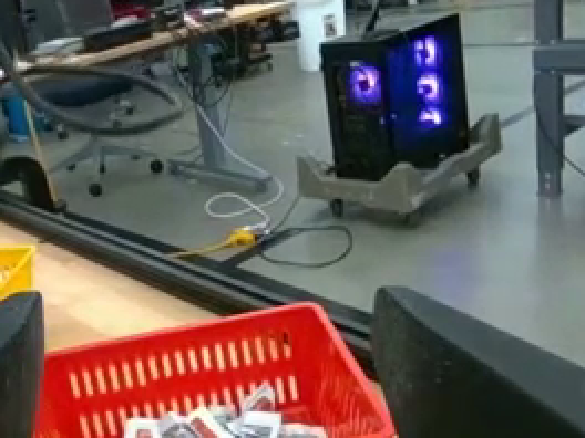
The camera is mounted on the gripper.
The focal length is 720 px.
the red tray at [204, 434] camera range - 34 centimetres.
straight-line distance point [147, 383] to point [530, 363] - 31 centimetres.
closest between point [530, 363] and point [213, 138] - Point [530, 363].
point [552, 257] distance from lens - 211 centimetres.
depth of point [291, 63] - 456 centimetres.
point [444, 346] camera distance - 9 centimetres.
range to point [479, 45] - 429 centimetres.
